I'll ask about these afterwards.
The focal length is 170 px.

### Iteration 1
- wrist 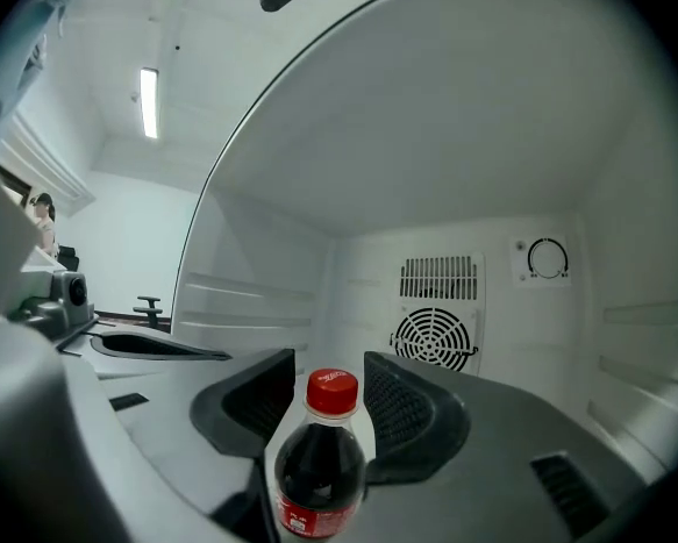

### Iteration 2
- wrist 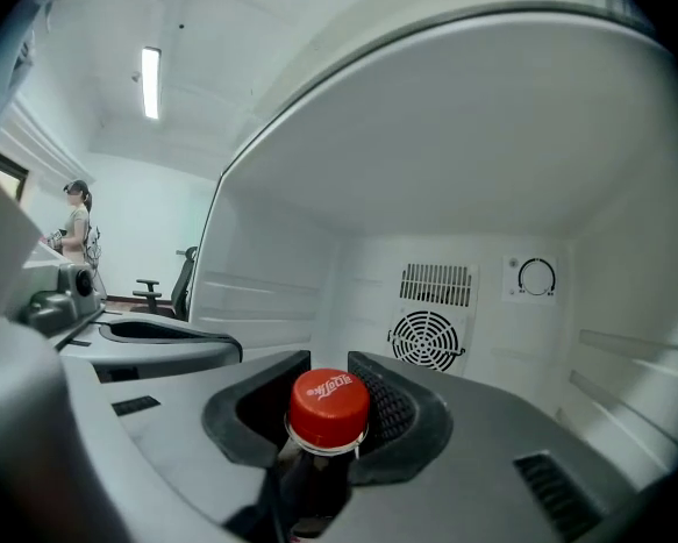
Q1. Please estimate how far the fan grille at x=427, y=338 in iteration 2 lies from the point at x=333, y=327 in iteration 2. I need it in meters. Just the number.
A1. 0.144

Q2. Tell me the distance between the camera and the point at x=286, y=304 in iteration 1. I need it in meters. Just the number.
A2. 0.264

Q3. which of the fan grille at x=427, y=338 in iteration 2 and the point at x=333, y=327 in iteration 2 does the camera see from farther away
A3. point at x=333, y=327 in iteration 2

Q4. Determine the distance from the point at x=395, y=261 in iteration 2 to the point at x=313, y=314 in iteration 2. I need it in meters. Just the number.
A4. 0.160

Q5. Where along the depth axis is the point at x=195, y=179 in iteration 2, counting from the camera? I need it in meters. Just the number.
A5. 2.054

